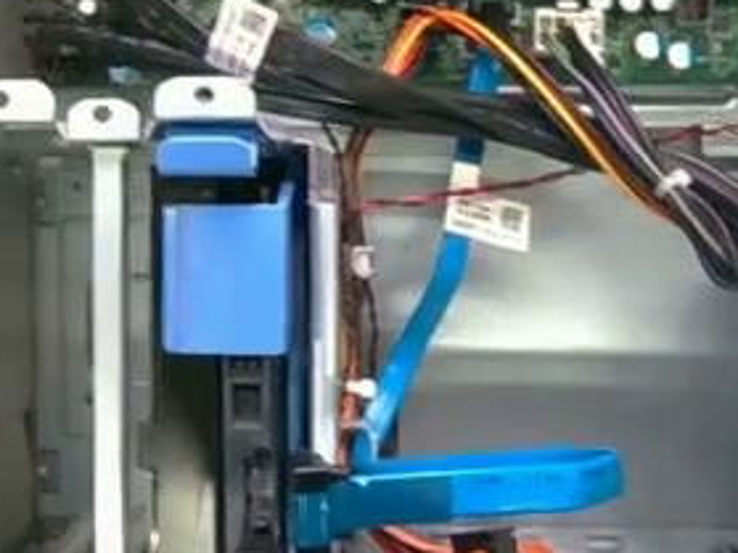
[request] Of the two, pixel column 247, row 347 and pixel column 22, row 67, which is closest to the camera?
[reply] pixel column 247, row 347
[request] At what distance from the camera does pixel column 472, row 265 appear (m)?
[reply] 0.344 meters
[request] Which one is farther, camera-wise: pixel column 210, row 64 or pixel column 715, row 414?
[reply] pixel column 715, row 414
